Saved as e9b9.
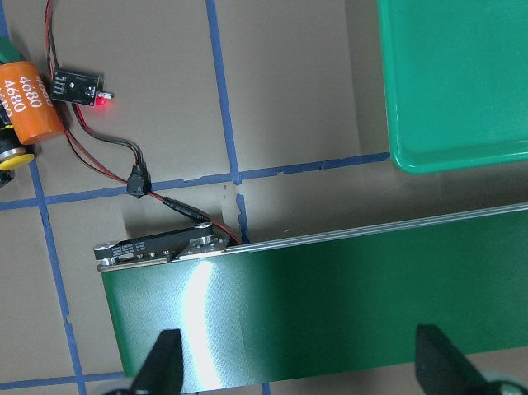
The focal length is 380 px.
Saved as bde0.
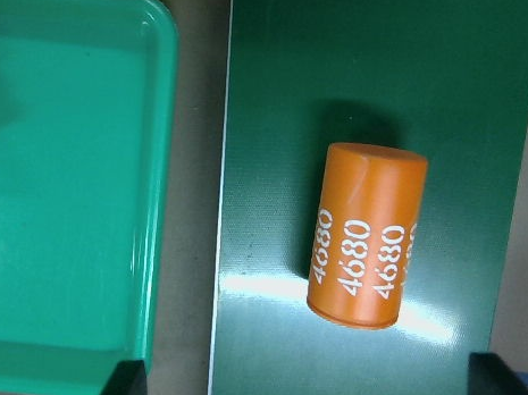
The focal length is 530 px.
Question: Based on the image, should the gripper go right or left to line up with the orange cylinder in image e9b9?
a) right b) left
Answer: b

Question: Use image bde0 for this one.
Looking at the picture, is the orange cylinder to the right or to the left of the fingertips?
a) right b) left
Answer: a

